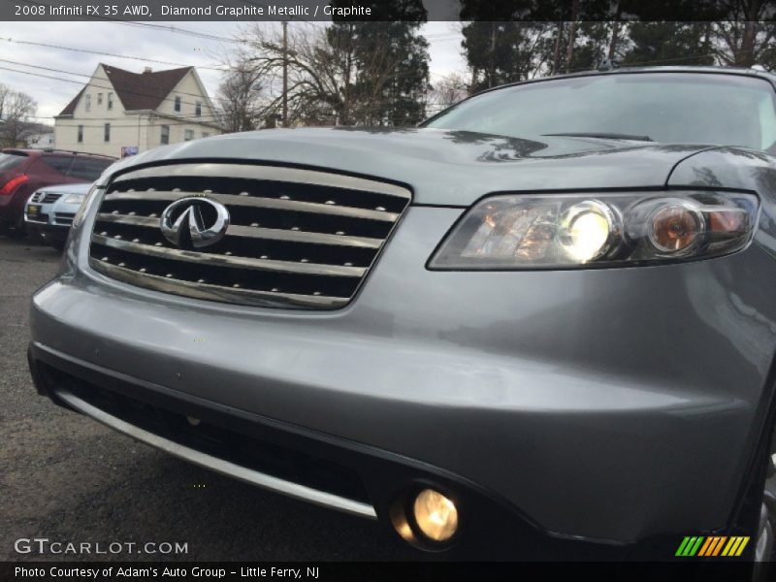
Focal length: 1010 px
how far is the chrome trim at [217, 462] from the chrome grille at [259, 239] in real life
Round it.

Just about 0.4 metres.

